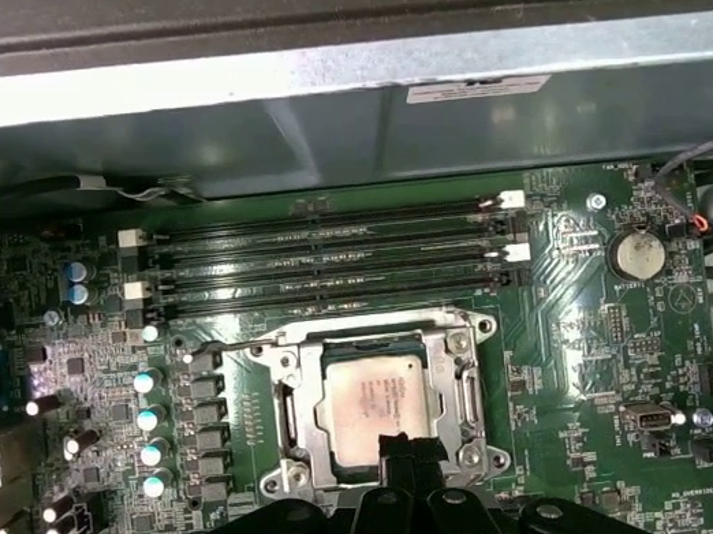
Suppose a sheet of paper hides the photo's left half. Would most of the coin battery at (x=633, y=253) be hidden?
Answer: No
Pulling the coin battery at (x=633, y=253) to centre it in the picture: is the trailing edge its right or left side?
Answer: Right
